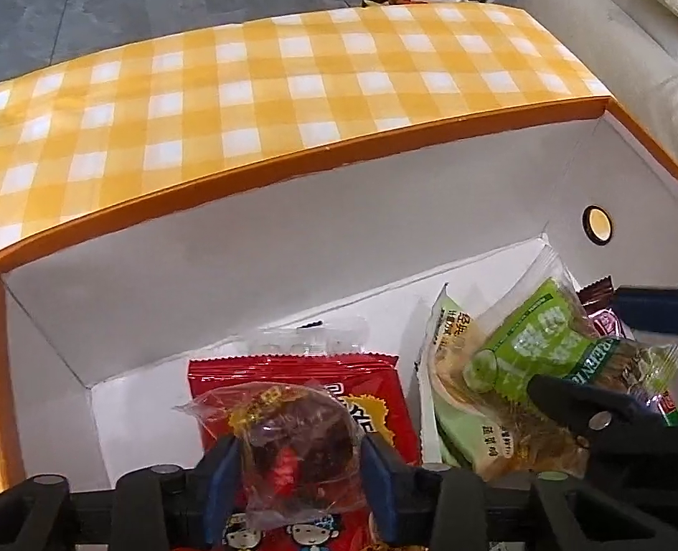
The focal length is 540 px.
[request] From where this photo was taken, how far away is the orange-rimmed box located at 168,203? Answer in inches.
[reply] It's about 7.2 in away.
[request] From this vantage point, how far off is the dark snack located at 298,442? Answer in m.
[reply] About 0.140 m.
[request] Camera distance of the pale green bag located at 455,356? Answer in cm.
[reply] Its depth is about 22.4 cm.
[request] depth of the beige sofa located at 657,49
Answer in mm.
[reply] About 576 mm.
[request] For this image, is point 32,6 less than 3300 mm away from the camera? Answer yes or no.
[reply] yes
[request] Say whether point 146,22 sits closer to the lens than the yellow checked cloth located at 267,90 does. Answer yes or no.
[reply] no
